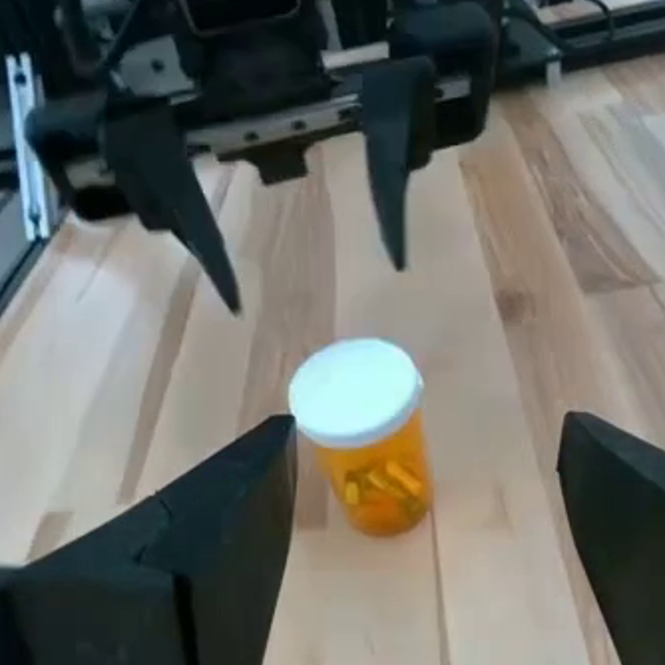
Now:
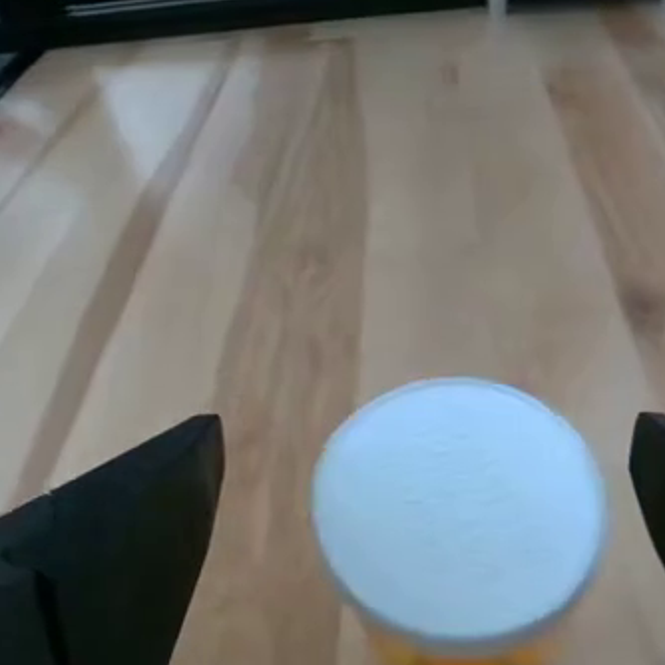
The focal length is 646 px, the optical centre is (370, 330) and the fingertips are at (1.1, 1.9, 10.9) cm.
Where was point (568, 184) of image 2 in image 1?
[470, 231]
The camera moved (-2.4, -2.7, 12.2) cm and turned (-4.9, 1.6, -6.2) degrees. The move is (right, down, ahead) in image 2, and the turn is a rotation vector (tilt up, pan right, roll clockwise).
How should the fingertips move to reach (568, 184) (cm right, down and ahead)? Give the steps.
Same point in image 1: (470, 231)
Lens distortion: small
Corrected for the turn = (470, 231) rotated by (4.9, -1.6, 6.2) degrees = (466, 185)
Shift in x = 466 - 568 = -102 px
Pixels from centre = 466 - 370 = 96 px
Depth = (focal length * move right - pixels from centre * move ahead) / shift = (646 * (-2.4) - 96 * 12.2) / (-102) = (-1550.4 - 1171.2) / (-102) = -2721.6 / (-102) = 26.7 cm
Right of the camera = (x - centre x) * depth / focal length = (568 - 370) * 26.7 / 646 = 8.2 cm
Down from the camera = (y - centre y) * depth / focal length = (184 - 330) * 26.7 / 646 = -6.0 cm
From the fingertips = (right, down, depth) - fingertips = (8.2, -6.0, 26.7) - (1.1, 1.9, 10.9) = (7.1, -7.9, 15.8) cm
If I closed now, would that point be between the fingertips? no
